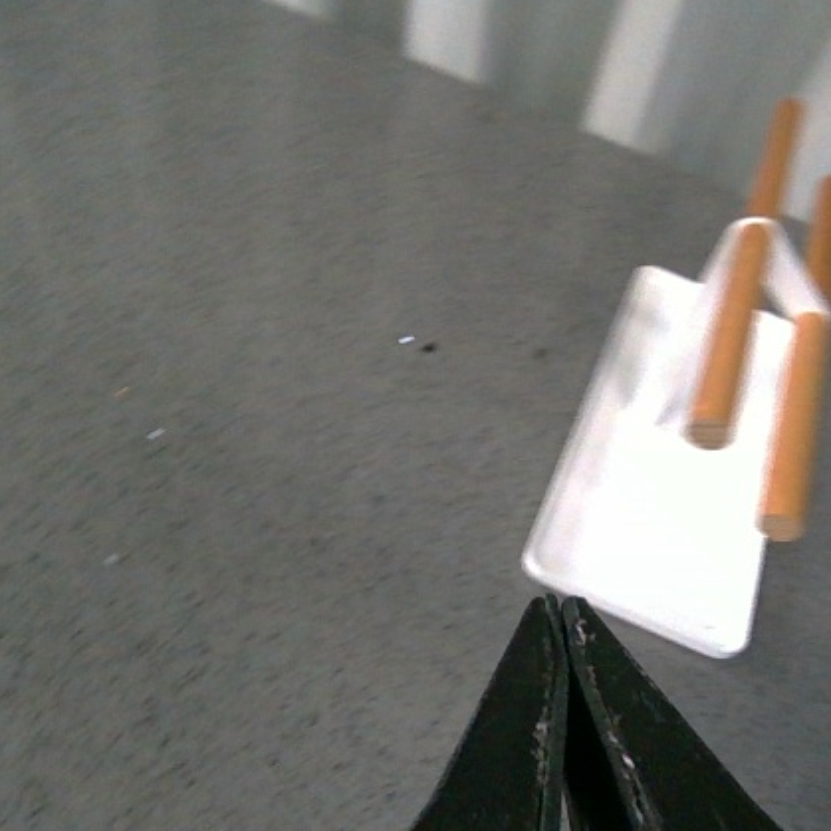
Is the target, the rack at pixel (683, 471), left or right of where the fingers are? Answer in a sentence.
I'm going with right.
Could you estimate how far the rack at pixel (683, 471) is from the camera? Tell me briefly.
Depth: 418 mm.
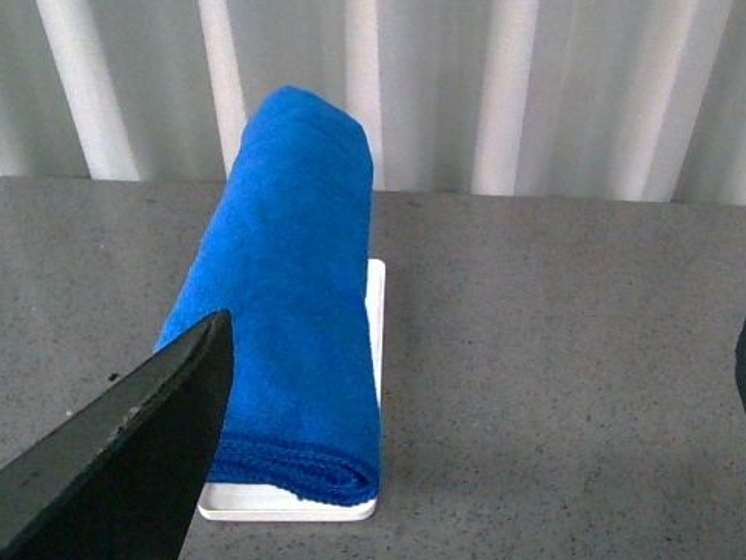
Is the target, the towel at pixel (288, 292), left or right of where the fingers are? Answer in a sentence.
I'm going with left.
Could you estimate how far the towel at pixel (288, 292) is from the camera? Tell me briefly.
Depth: 299 mm.
